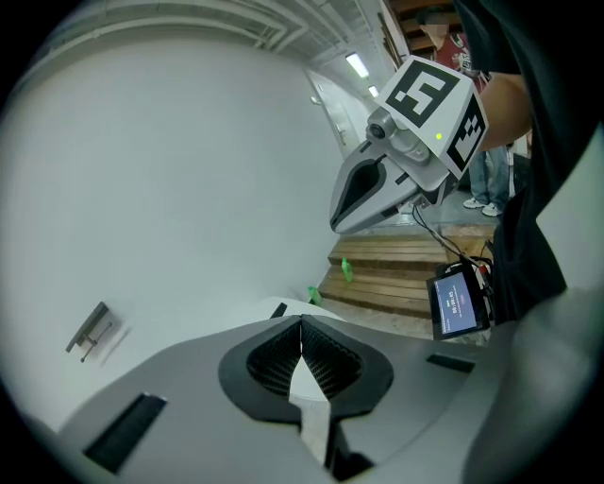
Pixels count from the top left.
front-most of the surface at (343, 140), the surface at (276, 266): The surface at (276, 266).
depth at the surface at (395, 243): 1175 millimetres.
depth of the surface at (290, 283): 1058 millimetres.
nearer of the surface at (380, 136) and the surface at (272, 256): The surface at (380, 136).
the surface at (282, 124) z distance from camera: 1014 millimetres.
distance the surface at (272, 256) to the surface at (380, 136): 902 millimetres.
